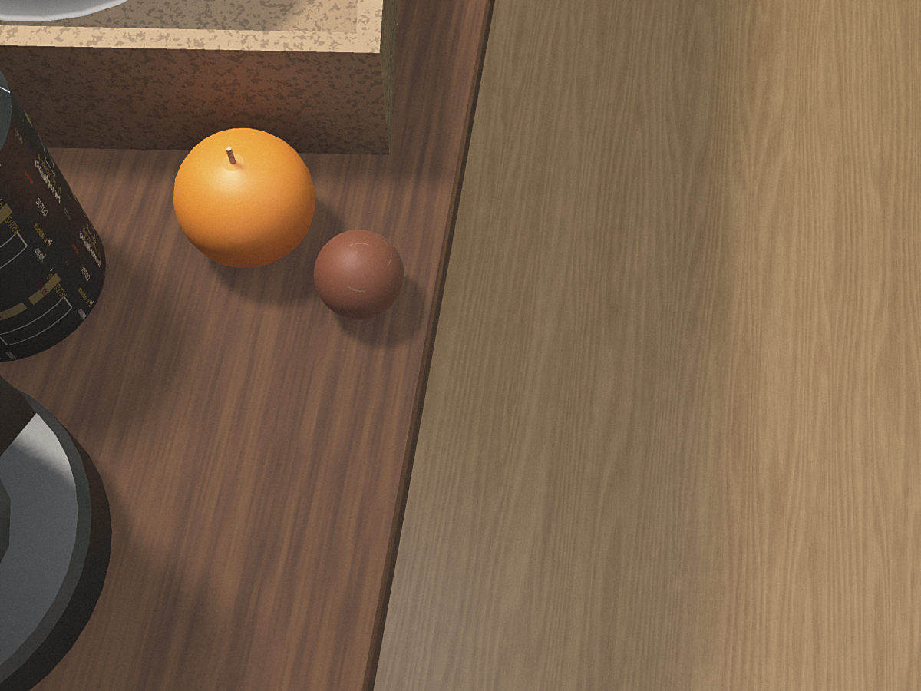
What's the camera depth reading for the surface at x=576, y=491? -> roughly 1.080 m
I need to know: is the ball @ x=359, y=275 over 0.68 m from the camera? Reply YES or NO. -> NO
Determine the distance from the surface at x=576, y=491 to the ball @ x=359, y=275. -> roughly 0.670 m
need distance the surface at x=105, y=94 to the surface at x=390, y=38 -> roughly 0.134 m
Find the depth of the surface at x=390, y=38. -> roughly 0.513 m
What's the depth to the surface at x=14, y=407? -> roughly 0.335 m
